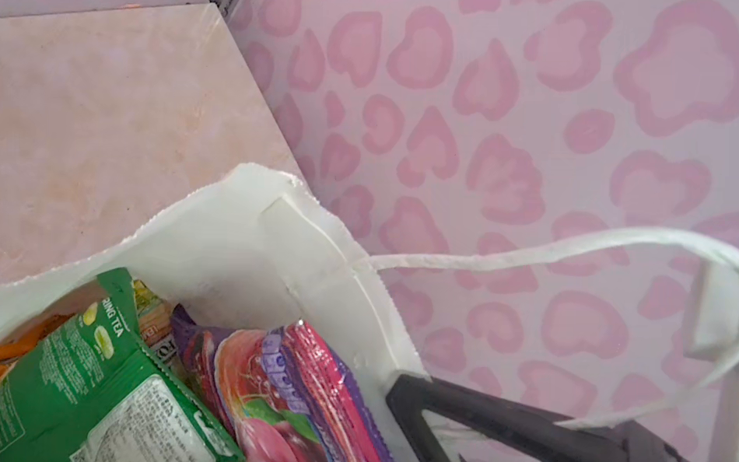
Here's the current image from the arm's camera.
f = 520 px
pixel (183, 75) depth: 0.58 m
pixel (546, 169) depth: 0.57 m
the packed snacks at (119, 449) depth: 0.23 m
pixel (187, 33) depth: 0.61 m
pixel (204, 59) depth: 0.61 m
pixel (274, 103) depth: 0.73 m
